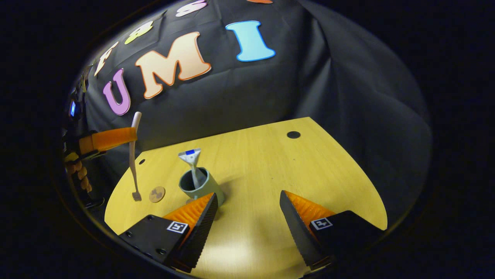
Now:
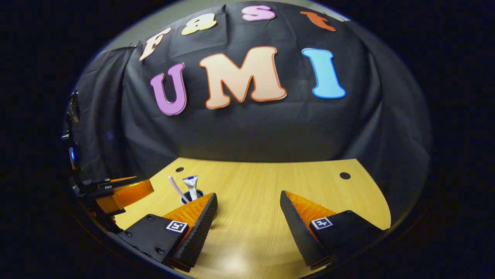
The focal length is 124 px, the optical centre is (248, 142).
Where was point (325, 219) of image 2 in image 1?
on the gripper
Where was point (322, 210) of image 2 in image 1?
on the gripper
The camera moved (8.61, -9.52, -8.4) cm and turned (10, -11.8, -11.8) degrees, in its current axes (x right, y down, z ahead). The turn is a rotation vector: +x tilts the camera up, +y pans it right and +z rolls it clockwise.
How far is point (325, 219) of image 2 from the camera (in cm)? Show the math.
Match in image 1: it moves with the camera, so can't triangulate
Depth by eye ≈ 6.5 cm
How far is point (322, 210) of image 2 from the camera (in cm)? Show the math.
Match in image 1: it moves with the camera, so can't triangulate
Depth by eye ≈ 8.6 cm
